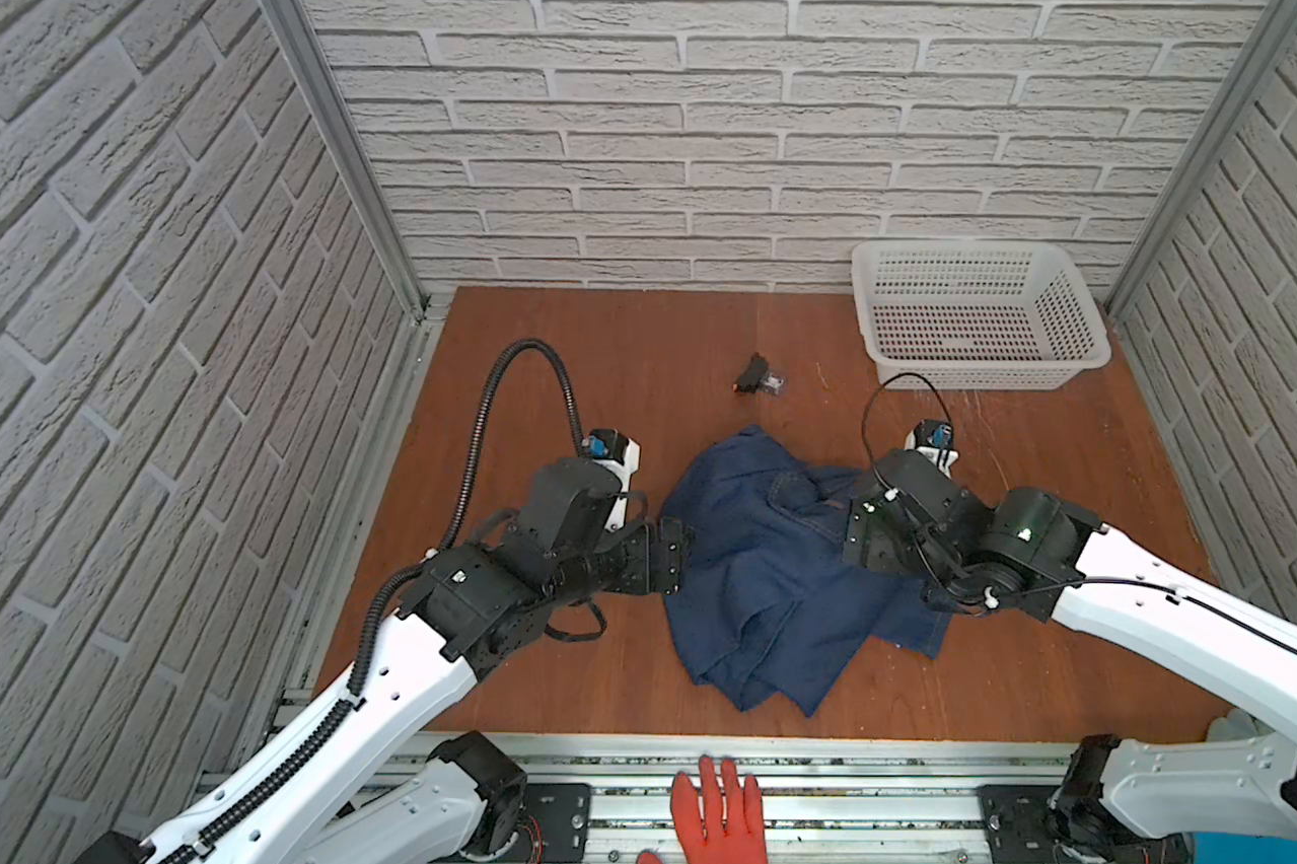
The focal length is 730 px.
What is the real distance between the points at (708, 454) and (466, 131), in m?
0.579
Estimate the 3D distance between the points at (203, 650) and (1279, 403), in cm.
126.9
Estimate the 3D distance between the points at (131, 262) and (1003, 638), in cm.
99.5
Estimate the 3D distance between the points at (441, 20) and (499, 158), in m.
0.204
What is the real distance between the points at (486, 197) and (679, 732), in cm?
80.3
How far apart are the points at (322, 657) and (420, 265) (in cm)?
63.0
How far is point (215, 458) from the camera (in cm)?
78.1
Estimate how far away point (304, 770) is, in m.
0.426
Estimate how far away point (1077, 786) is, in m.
0.668
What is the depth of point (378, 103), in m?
1.001
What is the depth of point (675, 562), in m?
0.670
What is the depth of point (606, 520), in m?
0.593
